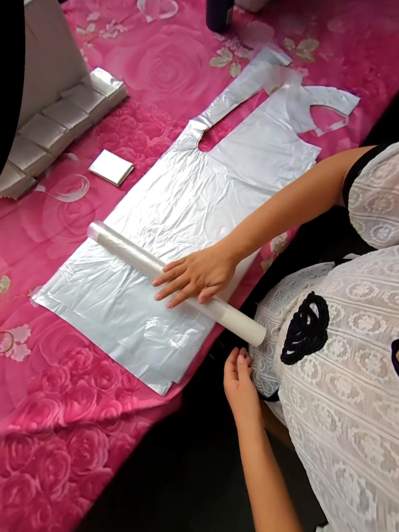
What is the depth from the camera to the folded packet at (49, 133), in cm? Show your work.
Edge pixels: (27, 122), (66, 147)
True size across the line of sight ≈ 10.9 cm
Apparent size = √((66 − 27)² + (147 − 122)²) = 46 px
Focal length ≈ 180 px
Distance = focal length × true size ÷ apparent size = 180 × 10.9 ÷ 46 = 42.7 cm
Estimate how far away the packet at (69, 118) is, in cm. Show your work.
Edge pixels: (51, 104), (86, 129)
True size across the line of sight ≈ 10.4 cm
Apparent size = √((86 − 51)² + (129 − 104)²) = 43 px
Distance = focal length × true size ÷ apparent size = 180 × 10.4 ÷ 43 = 43.5 cm
